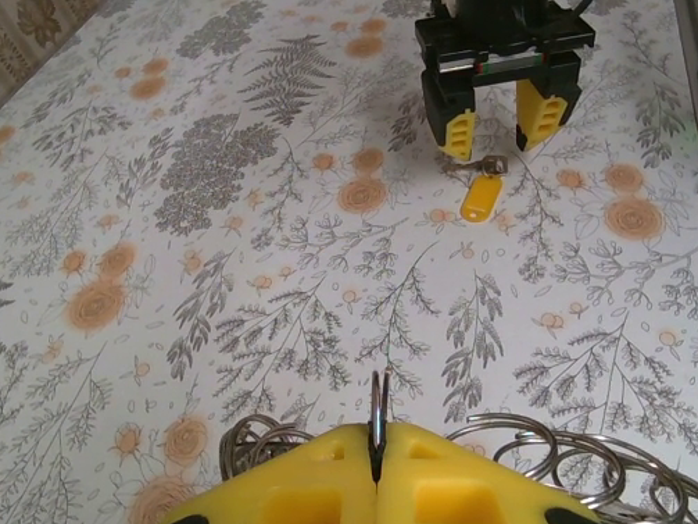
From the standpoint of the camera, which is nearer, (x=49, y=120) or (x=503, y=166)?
(x=503, y=166)

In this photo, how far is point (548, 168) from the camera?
42.0 cm

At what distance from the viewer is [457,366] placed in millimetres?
333

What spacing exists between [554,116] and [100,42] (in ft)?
1.877

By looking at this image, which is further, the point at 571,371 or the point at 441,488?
the point at 571,371

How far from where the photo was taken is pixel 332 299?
379 millimetres

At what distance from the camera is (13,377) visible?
0.386 m

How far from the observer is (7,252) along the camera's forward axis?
0.465 metres

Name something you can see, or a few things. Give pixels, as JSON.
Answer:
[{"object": "keyring", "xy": [379, 399]}]

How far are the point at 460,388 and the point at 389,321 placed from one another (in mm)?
65

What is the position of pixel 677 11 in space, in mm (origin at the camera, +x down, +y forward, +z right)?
(-247, 515, 325)

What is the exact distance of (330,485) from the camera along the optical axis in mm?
71

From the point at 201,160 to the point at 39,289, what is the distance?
0.563 feet

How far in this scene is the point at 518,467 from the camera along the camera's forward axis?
0.957ft

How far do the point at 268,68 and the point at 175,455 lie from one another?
0.404 meters

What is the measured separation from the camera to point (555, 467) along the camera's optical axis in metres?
0.284

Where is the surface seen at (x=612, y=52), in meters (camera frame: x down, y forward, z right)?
(-0.198, 0.496, 0.249)

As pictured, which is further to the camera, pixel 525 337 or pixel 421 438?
pixel 525 337
